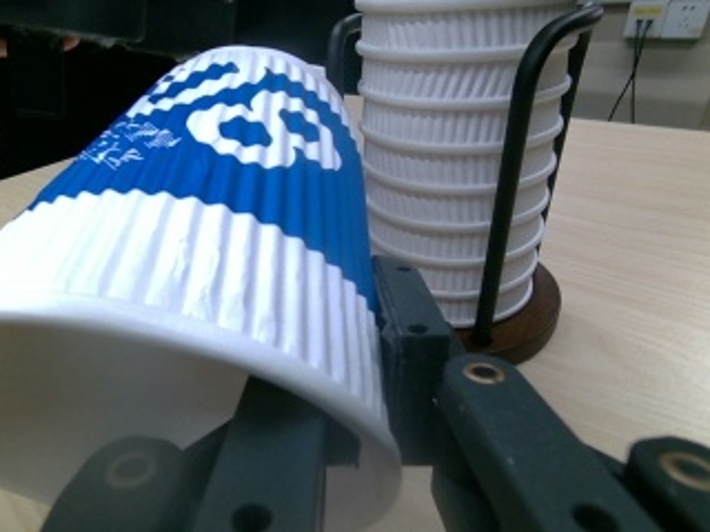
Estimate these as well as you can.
Work out how far the surface at [322, 238] is from the camera's viewpoint.
A: 0.08 m
B: 0.12 m
=> A
What's the range from the camera to the surface at [438, 52]?
A: 0.15 m
B: 0.10 m
C: 0.06 m
=> A
How far is the surface at [396, 324] from where the picture was taken?
A: 0.02 m
B: 0.08 m
C: 0.04 m
D: 0.01 m
=> B
The surface at [640, 114] nearer to the lens than the surface at [551, 131]?
A: No
B: Yes
=> A
If you measured from the camera, would the surface at [387, 171] or the surface at [637, 36] be closer?
A: the surface at [387, 171]
B: the surface at [637, 36]
=> A
Measure the straight-line distance from the surface at [322, 238] to the surface at [438, 52].
A: 0.04 m
B: 0.06 m
C: 0.10 m
=> C
